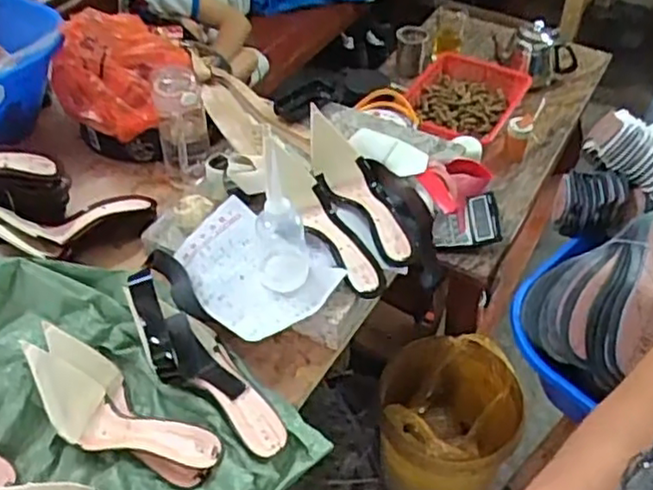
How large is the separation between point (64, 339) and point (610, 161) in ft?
2.800

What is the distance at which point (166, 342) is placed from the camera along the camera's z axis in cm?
73.5

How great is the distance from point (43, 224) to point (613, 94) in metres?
1.999

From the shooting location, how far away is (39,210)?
3.045 feet

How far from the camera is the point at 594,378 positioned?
0.869m

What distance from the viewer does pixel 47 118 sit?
3.672ft

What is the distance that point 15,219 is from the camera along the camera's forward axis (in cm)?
87.6

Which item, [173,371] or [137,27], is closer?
[173,371]

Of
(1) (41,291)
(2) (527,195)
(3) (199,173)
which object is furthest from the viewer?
(2) (527,195)

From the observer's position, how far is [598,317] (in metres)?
0.857

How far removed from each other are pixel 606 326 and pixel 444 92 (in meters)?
0.829

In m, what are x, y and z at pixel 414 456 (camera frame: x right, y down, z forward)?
(0.160, 0.384, 1.244)

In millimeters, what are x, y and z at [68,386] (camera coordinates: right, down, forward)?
(-280, 154, 744)

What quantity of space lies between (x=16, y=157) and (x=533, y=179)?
97.2 centimetres

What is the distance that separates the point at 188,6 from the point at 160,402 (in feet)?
4.380

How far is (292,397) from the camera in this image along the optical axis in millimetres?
789

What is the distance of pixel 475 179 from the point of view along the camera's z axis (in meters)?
0.980

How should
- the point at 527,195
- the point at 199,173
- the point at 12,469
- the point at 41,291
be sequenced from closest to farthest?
the point at 12,469
the point at 41,291
the point at 199,173
the point at 527,195

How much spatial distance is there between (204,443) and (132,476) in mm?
80

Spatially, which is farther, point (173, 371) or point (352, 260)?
point (352, 260)

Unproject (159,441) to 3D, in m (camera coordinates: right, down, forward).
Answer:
(-0.175, 0.205, 0.718)

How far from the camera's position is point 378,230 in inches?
35.46

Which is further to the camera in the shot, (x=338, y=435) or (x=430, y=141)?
(x=338, y=435)
